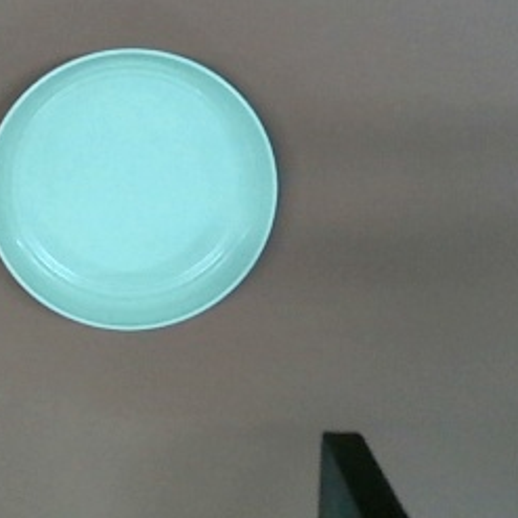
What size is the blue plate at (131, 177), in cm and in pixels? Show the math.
True span ≈ 19.9 cm
Edges: (29, 291), (232, 88)
Apparent span = sqrt((232 - 29)^2 + (291 - 88)^2) = 287 px
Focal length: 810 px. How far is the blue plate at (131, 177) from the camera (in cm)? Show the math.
Depth = focal length * true span / apparent span = 810 * 19.9 / 287 = 56.2 cm
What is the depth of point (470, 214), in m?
0.589
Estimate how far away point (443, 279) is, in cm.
60.1
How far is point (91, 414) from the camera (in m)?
0.617
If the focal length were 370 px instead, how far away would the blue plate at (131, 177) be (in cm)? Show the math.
Depth = focal length * true span / apparent span = 370 * 19.9 / 287 = 25.7 cm
